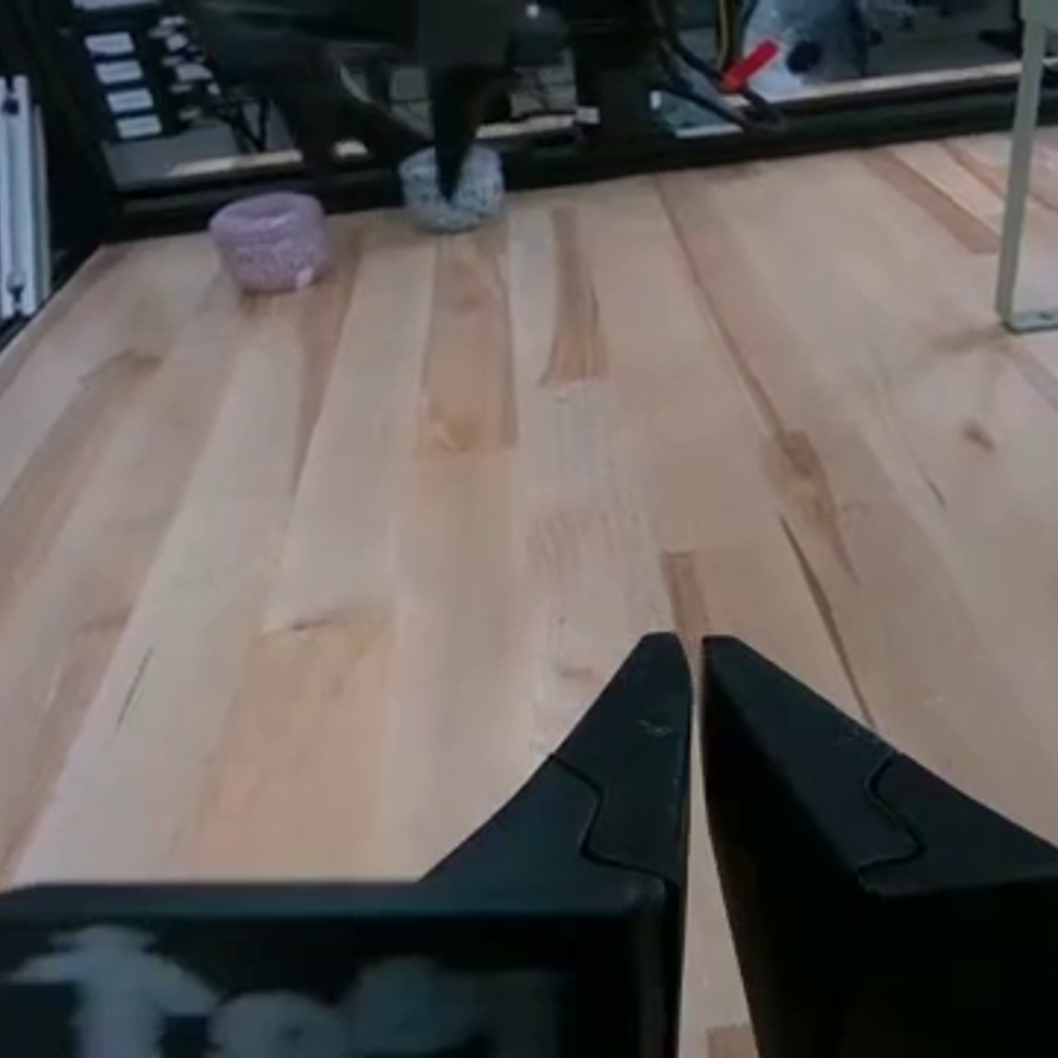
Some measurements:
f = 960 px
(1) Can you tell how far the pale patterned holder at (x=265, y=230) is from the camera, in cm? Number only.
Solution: 51.5
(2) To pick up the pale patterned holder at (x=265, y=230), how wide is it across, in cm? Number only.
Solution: 5.6
